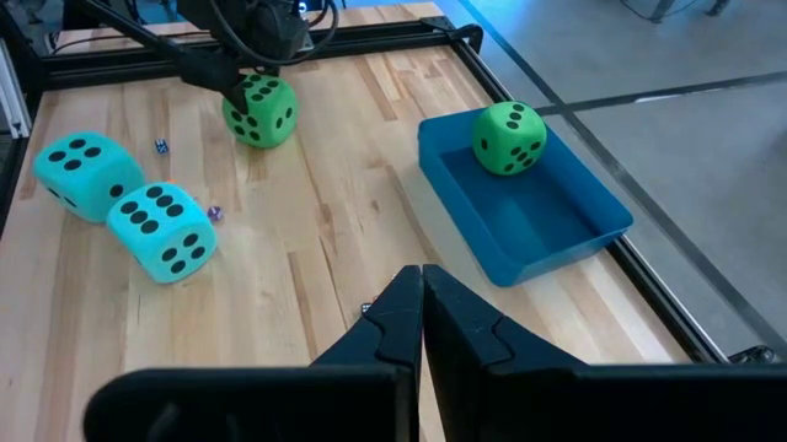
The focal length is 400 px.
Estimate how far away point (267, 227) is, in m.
0.514
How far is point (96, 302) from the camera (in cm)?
43.4
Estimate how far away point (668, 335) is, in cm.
46.2
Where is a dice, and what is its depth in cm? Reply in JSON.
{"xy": [86, 170], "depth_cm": 44.7}
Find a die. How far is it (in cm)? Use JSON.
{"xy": [509, 129], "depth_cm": 54.3}
